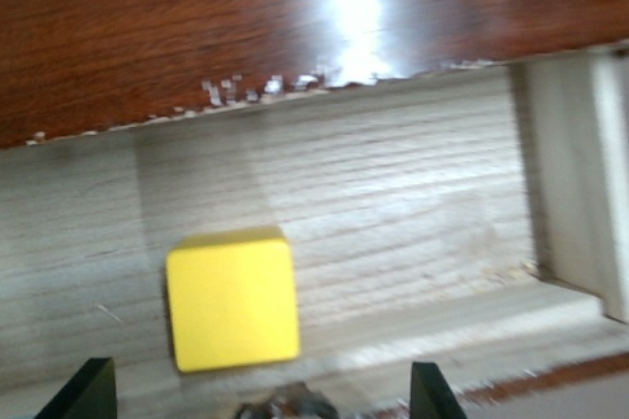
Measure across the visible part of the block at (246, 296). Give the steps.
True size ≈ 5.0 cm
Edge pixels: (168, 306), (295, 291)
Apparent size = √((295 − 168)² + (306 − 291)²) = 128 px
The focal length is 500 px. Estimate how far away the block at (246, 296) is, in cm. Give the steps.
Depth = focal length × true size ÷ apparent size = 500 × 5.0 ÷ 128 = 19.5 cm
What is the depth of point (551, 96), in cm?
24.0
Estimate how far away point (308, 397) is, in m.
0.20
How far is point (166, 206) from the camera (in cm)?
24.4
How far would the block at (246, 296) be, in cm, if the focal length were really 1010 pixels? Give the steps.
Depth = focal length × true size ÷ apparent size = 1010 × 5.0 ÷ 128 = 39.5 cm
